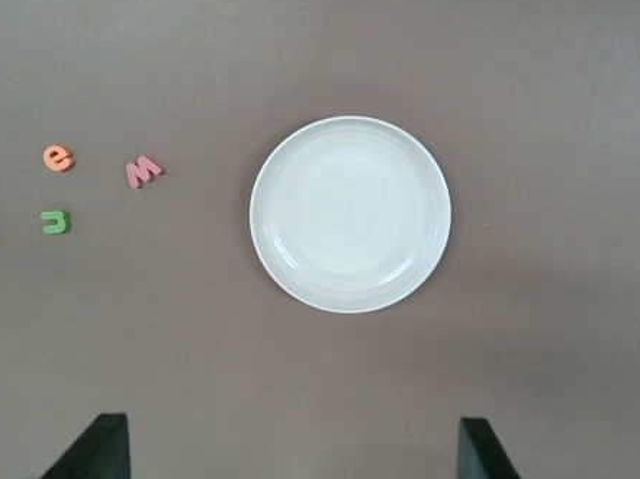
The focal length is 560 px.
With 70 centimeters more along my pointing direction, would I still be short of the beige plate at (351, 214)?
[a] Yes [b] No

[b] No

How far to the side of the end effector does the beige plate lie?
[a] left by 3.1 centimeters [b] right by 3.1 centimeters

[b] right by 3.1 centimeters

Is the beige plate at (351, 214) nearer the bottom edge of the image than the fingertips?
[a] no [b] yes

[a] no

